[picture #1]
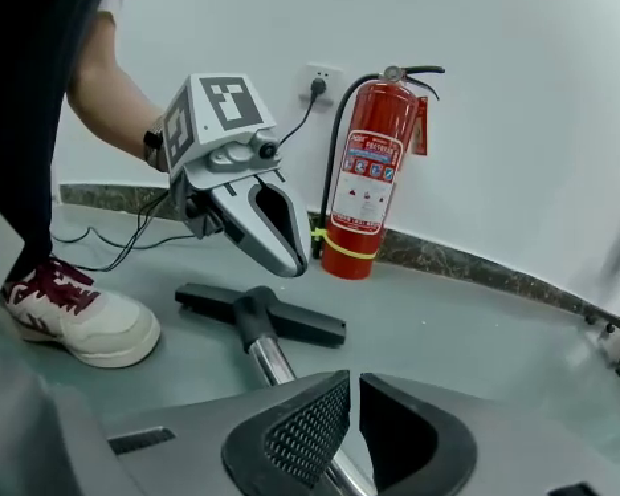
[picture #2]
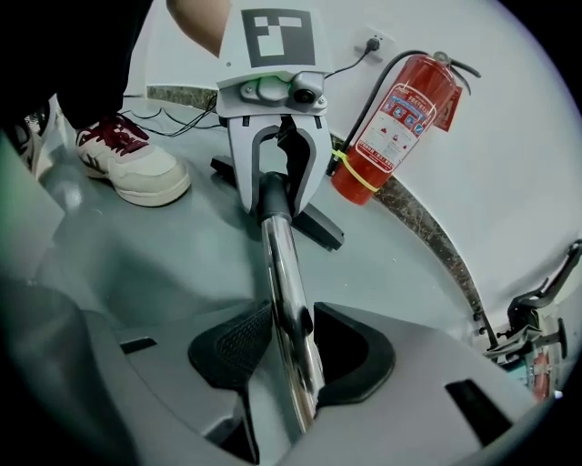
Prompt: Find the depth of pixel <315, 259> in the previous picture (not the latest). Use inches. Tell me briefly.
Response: 20.4 in or so.

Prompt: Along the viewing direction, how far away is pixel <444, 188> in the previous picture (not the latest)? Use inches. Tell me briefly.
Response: About 18.3 in.

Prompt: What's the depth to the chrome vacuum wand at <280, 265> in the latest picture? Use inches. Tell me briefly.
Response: I'd estimate 4.3 in.

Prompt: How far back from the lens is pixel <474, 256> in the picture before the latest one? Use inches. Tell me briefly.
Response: Looks like 19.8 in.

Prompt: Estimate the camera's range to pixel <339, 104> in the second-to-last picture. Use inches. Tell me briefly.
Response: 15.8 in from the camera.

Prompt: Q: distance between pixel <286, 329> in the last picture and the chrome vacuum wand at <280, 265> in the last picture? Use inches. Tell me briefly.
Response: approx 2.0 in

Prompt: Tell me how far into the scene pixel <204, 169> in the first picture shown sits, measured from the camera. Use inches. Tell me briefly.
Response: 6.7 in or so.

